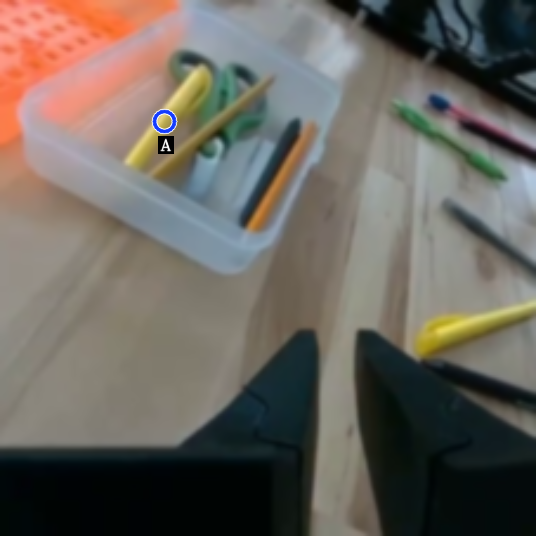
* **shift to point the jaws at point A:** Left by 0.090 m, up by 0.042 m.
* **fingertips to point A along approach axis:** 0.202 m.
